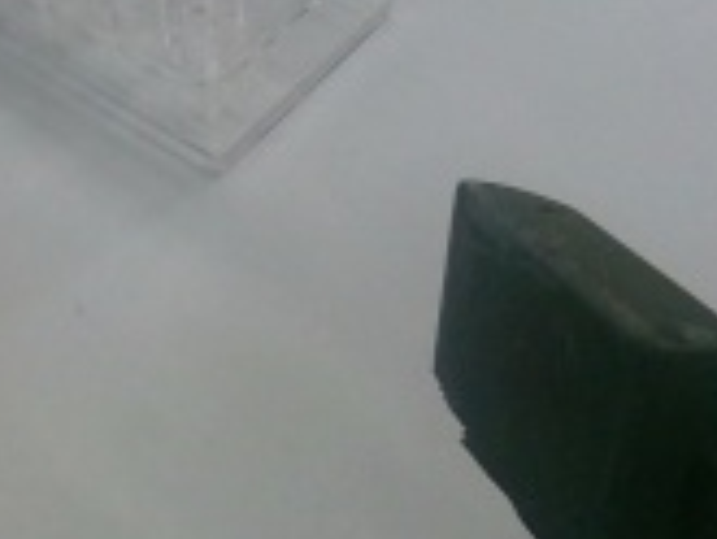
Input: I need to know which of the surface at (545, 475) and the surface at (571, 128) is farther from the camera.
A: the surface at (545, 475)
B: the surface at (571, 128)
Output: B
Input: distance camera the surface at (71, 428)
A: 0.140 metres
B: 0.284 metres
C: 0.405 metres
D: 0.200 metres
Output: D
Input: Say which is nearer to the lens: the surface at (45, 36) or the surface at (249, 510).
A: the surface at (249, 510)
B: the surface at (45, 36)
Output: A
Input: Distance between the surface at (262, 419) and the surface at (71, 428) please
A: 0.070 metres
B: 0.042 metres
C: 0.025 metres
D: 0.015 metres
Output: B
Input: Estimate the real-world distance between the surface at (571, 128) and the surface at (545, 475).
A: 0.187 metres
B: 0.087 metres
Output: A
